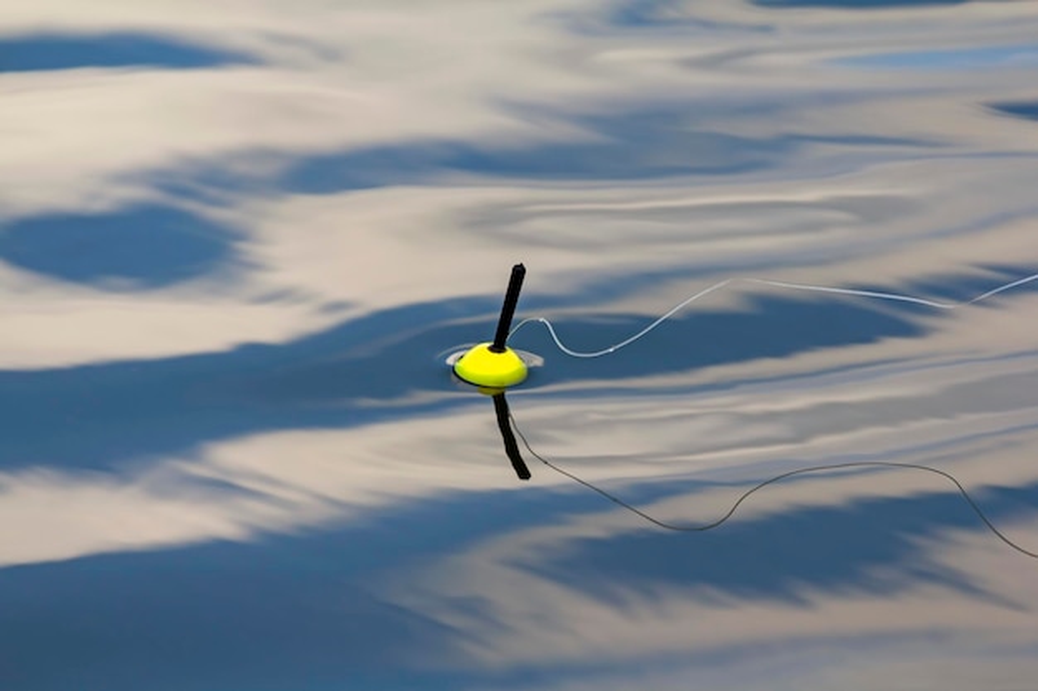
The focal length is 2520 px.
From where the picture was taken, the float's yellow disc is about 1020 mm away.
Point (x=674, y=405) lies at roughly 1017 mm from the camera.
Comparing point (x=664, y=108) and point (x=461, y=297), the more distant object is point (x=664, y=108).
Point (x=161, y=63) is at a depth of 1316 mm.
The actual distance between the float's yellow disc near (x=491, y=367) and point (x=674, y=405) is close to 75 mm.
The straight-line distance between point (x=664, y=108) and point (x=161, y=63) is 263 mm.
